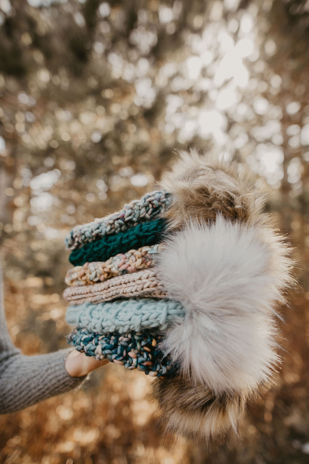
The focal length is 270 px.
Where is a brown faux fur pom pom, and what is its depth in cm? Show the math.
Pixel: (211, 191)
Edges: (160, 185), (265, 198)
Apparent size = √((265 − 160)² + (198 − 185)²) = 106 px
Real size ≈ 13.0 cm
Distance from the camera = focal length × real size ÷ apparent size = 270 × 13.0 ÷ 106 = 33.1 cm
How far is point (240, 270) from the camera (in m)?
0.29
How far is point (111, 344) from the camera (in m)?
0.33
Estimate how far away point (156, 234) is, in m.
0.34
